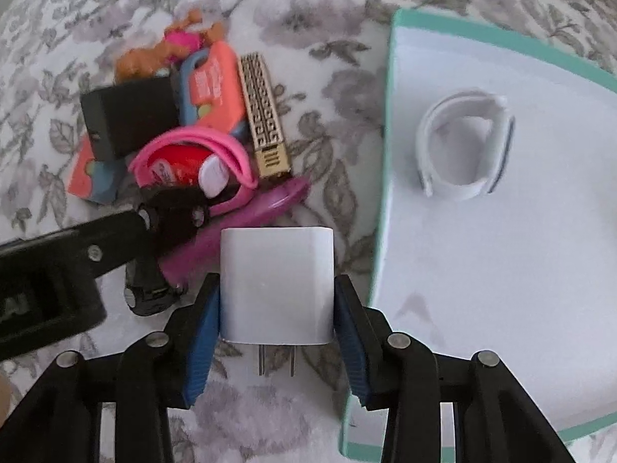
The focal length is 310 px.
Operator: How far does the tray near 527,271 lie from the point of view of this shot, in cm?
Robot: 12.4 cm
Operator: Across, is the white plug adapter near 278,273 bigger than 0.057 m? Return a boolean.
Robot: false
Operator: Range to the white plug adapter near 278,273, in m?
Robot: 0.105 m
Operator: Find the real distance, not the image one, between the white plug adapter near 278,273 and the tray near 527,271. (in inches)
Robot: 5.4 in
